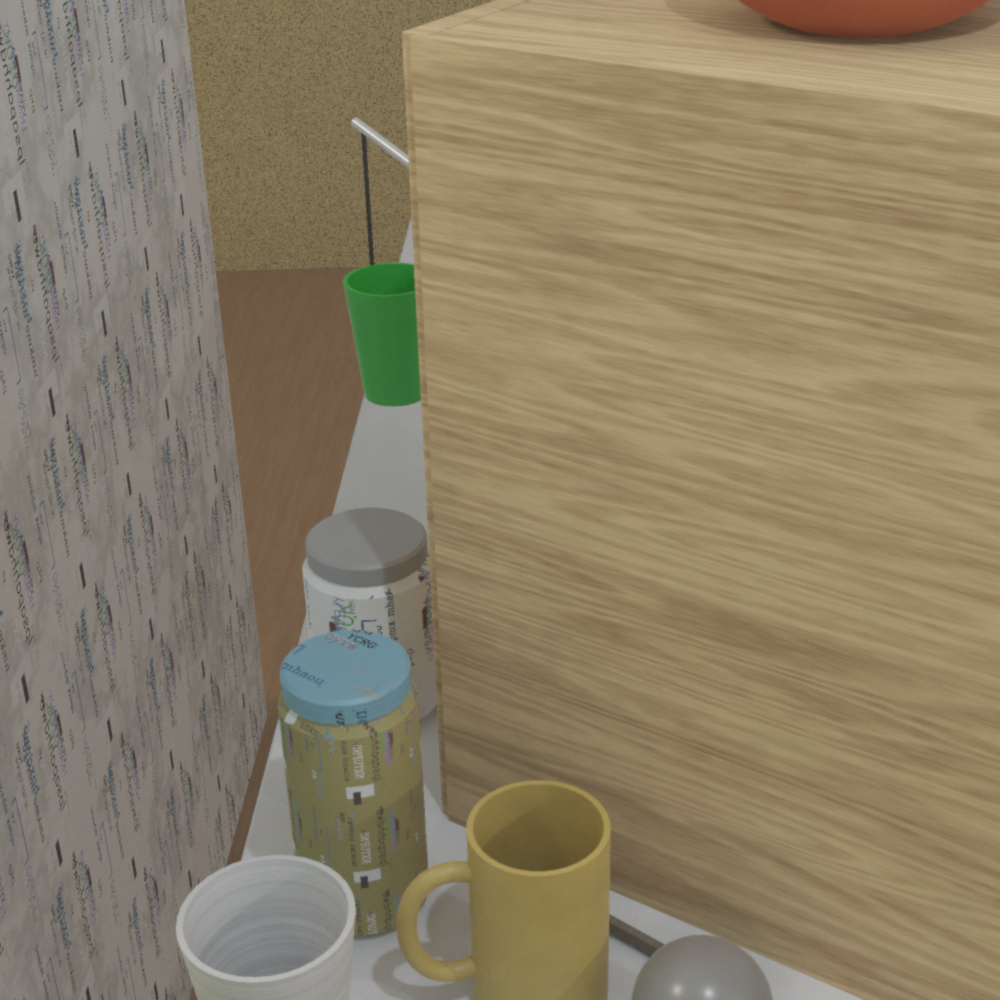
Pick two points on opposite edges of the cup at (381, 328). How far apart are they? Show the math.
Physical span: about 10.8 cm
Edges: (378, 264), (385, 405)
Span in the image = sqrt((385 - 378)^2 + (405 - 264)^2) = 141 px
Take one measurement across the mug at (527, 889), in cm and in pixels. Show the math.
Physical span: about 9.5 cm
Edges: (407, 888), (609, 891)
Span in the image = sqrt((609 - 407)^2 + (891 - 888)^2) = 202 px
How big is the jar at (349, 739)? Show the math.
Physical span: about 16.1 cm
Edges: (343, 630), (361, 934)
Span in the image = sqrt((361 - 343)^2 + (934 - 630)^2) = 305 px
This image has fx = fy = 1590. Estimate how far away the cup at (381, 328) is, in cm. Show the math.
Depth = focal length * physical span / span in the image = 1590 * 10.8 / 141 = 121.8 cm
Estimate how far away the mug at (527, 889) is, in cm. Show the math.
Depth = focal length * physical span / span in the image = 1590 * 9.5 / 202 = 74.8 cm
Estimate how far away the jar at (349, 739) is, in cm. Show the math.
Depth = focal length * physical span / span in the image = 1590 * 16.1 / 305 = 83.9 cm
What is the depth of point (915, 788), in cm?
71.8
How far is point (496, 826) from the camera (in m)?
0.779
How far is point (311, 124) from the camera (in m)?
3.698
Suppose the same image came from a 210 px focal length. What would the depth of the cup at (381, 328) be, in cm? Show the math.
Depth = focal length * physical span / span in the image = 210 * 10.8 / 141 = 16.1 cm
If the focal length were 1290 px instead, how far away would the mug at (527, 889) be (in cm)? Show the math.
Depth = focal length * physical span / span in the image = 1290 * 9.5 / 202 = 60.7 cm
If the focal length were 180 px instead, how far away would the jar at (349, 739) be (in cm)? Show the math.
Depth = focal length * physical span / span in the image = 180 * 16.1 / 305 = 9.5 cm
